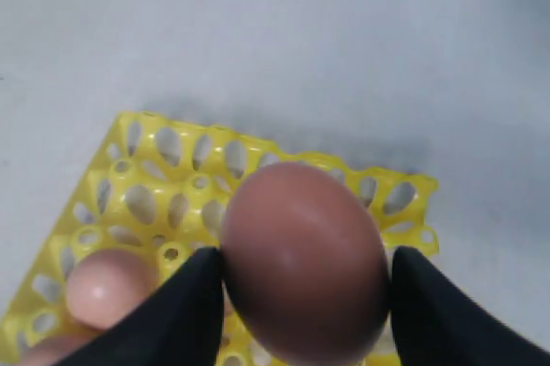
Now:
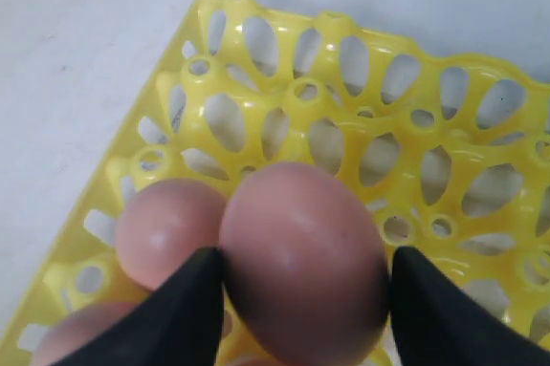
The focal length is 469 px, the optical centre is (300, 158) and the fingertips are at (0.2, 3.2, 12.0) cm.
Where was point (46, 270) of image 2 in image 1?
[5, 320]
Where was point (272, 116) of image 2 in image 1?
[175, 199]
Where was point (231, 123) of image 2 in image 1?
[144, 204]
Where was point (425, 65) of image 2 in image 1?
[282, 159]
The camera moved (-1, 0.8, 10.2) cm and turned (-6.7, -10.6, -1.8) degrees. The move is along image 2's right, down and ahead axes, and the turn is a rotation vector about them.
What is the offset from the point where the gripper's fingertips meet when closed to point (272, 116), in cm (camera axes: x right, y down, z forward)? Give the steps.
Match in image 1: (175, 199)
Lens distortion: small
With the camera's turn undone = (175, 199) rotated by (6.7, 10.6, 1.8) degrees = (265, 141)
Shift in y = 141 - 116 = 25 px
Pixels from centre = 141 - 158 = -17 px
Depth = (focal length × move down - pixels from centre × move ahead) / shift = (469 × 0.8 - (-17) × 10.2) / 25 = (375.2 - (-173.4)) / 25 = 548.6 / 25 = 21.9 cm
Right of the camera = (x - centre x) × depth / focal length = (272 - 300) × 21.9 / 469 = -1.3 cm
Down from the camera = (y - centre y) × depth / focal length = (116 - 158) × 21.9 / 469 = -2.0 cm
From the fingertips = (right, down, depth) - fingertips = (-1.3, -2.0, 21.9) - (0.2, 3.2, 12.0) = (-1.5, -5.2, 9.9) cm
Between the fingers? no
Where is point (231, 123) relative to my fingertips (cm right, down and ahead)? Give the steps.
Match in image 1: (144, 204)
Lens distortion: small
With the camera's turn undone = (144, 204) rotated by (6.7, 10.6, 1.8) degrees = (236, 145)
Shift in y = 145 - 123 = 22 px
Pixels from centre = 145 - 158 = -13 px
Depth = (focal length × move down - pixels from centre × move ahead) / shift = (469 × 0.8 - (-13) × 10.2) / 22 = (375.2 - (-132.6)) / 22 = 507.8 / 22 = 23.1 cm
Right of the camera = (x - centre x) × depth / focal length = (231 - 300) × 23.1 / 469 = -3.4 cm
Down from the camera = (y - centre y) × depth / focal length = (123 - 158) × 23.1 / 469 = -1.7 cm
From the fingertips = (right, down, depth) - fingertips = (-3.4, -1.7, 23.1) - (0.2, 3.2, 12.0) = (-3.6, -4.9, 11.1) cm
Between the fingers? no
